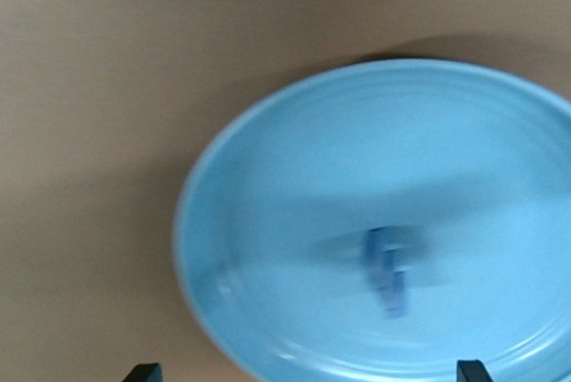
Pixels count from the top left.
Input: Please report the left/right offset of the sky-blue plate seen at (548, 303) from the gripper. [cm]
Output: It comes to 10.7 cm right.
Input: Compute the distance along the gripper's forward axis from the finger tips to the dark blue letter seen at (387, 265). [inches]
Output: About 2.6 in, forward only.
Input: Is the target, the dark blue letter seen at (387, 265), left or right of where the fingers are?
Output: right
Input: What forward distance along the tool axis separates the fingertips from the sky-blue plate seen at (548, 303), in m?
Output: Close to 0.066 m.
